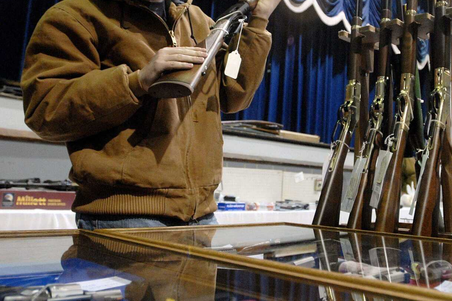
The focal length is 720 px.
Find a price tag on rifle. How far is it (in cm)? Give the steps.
Location: (419, 182)
Endpoints: (410, 214), (426, 151)
Size in the image = sqrt((426 - 410)**2 + (214 - 151)**2) = 65 px
Real size ~ 17.9 cm
Depth = focal length * real size / size in the image = 720 * 17.9 / 65 = 198.3 cm
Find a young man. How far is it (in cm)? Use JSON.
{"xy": [121, 69], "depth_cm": 185.6}
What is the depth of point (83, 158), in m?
1.86
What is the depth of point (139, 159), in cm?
187.9
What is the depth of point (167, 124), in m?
1.95
